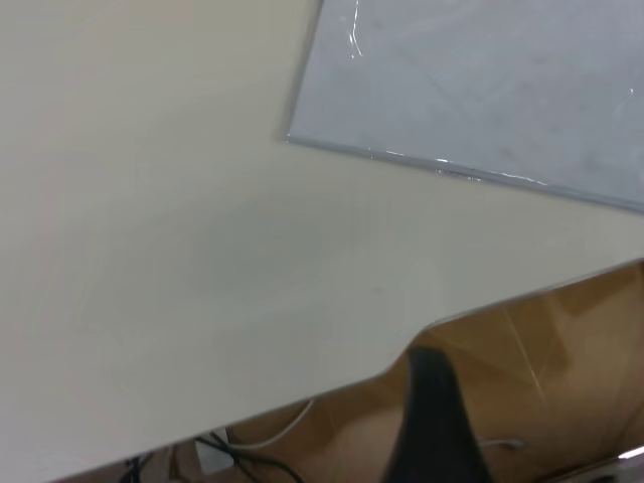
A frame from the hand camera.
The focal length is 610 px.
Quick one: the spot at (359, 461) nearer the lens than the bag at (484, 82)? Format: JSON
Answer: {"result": false}
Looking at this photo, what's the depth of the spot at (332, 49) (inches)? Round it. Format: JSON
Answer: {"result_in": 21}
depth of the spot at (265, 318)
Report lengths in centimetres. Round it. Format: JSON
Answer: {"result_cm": 47}
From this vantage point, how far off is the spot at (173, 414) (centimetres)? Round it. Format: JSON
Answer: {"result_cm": 45}
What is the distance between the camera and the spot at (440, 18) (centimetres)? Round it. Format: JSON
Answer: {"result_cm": 54}
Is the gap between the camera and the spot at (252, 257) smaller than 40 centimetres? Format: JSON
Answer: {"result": false}
